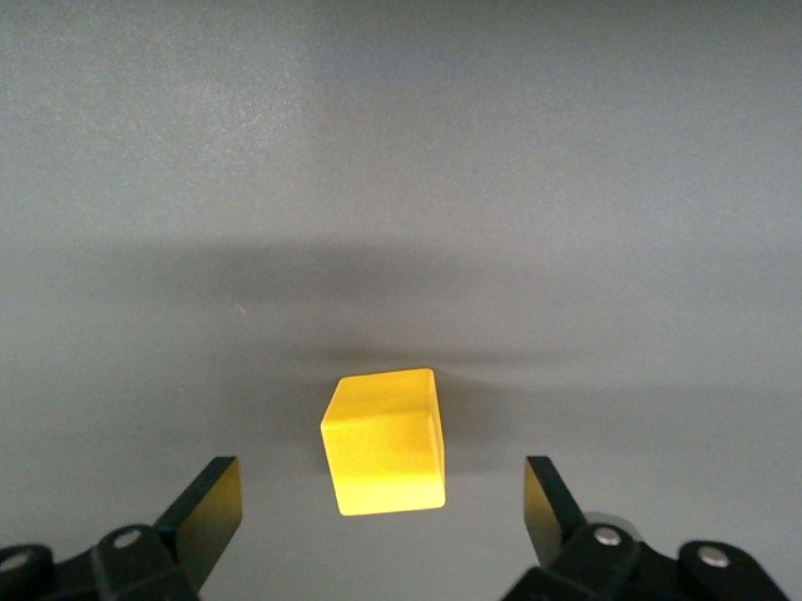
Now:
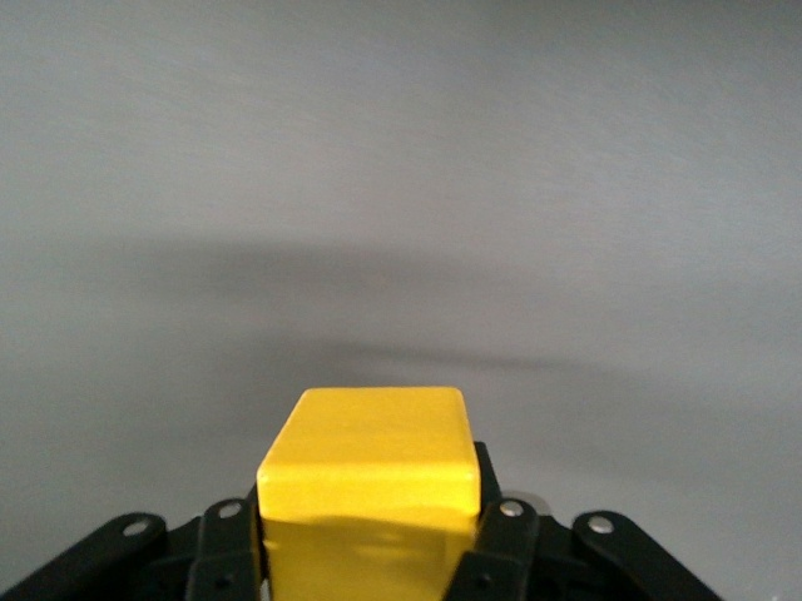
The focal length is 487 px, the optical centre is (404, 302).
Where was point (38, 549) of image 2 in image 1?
out of view
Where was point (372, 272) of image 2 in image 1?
[224, 305]
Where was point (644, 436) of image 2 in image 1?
[513, 448]
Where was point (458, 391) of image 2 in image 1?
moved
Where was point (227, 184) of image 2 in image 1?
[69, 227]
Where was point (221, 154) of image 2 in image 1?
[58, 197]
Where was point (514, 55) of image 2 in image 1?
[334, 83]
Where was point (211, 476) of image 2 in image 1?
[95, 515]
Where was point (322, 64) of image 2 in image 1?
[146, 102]
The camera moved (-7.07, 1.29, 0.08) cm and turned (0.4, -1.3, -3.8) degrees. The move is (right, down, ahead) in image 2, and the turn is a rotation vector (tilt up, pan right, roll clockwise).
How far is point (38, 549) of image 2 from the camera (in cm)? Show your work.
In image 1: out of view, so can't triangulate
Estimated depth ≈ 31.8 cm
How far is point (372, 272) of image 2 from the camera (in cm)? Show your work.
In image 1: (224, 305)
Lens distortion: small
Without the rotation = (224, 305) rotated by (-0.4, 1.3, 3.8) degrees = (237, 297)
Disparity in x = 237 − 372 = -135 px
Pixels from centre = 237 − 404 = -167 px
Depth = (focal length × move right − pixels from centre × move ahead) ÷ disparity = (487 × (-7.07) − (-167) × 0.08) ÷ (-135) = (-3443.09 − (-13.36)) ÷ (-135) = -3429.73 ÷ (-135) = 25.4 cm
